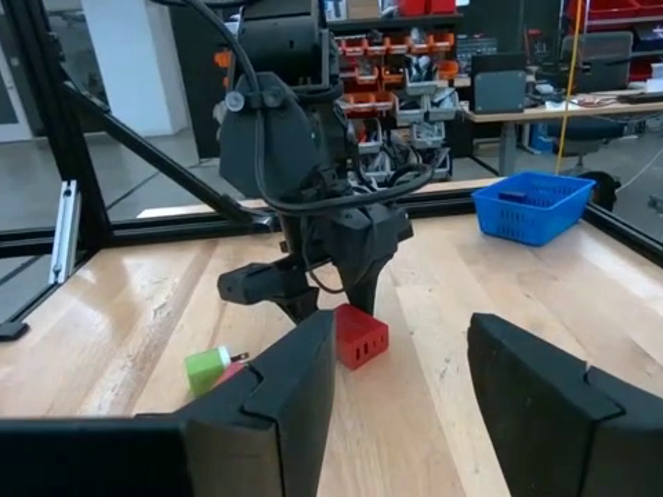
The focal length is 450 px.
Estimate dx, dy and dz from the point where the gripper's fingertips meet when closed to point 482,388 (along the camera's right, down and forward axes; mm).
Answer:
(15, 10, -16)

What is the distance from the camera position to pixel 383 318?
446 millimetres

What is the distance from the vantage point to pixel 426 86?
6.904ft

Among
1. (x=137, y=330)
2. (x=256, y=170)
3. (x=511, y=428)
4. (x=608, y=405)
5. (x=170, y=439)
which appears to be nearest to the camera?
(x=170, y=439)

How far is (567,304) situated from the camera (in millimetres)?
433

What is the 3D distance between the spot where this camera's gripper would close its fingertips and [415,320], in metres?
0.337

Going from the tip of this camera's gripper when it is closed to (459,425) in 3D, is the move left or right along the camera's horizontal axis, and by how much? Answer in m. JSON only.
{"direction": "right", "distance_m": 0.073}

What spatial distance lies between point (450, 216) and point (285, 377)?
658mm

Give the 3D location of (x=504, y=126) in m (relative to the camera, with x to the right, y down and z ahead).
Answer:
(0.948, -0.668, 2.391)

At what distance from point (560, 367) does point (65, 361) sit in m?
0.470

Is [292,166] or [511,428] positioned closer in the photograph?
[511,428]

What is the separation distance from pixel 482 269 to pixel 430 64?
6.004 feet

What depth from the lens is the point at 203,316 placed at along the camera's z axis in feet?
1.582

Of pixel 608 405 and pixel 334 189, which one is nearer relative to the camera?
pixel 608 405

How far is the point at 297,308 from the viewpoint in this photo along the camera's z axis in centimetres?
37.9

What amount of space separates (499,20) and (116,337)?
4370 mm

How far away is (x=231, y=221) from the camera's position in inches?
27.43

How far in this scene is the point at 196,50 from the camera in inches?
166.66

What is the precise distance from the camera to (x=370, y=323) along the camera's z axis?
0.388 m

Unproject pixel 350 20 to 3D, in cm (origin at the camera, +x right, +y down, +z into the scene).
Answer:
(8.7, -105.2, 205.4)

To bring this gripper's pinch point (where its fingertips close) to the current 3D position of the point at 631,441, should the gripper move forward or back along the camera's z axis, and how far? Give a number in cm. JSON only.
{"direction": "back", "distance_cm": 5.9}

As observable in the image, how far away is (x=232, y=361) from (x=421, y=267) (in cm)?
25.9

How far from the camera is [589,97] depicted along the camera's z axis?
2.318 metres

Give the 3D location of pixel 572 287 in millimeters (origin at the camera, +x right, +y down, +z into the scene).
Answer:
(258, 42, 462)

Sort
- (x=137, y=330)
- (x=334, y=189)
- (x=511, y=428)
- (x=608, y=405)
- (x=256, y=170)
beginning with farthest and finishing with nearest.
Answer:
(x=137, y=330), (x=334, y=189), (x=256, y=170), (x=511, y=428), (x=608, y=405)

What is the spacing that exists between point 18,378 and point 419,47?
6.787 ft

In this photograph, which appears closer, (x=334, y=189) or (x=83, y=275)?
(x=334, y=189)
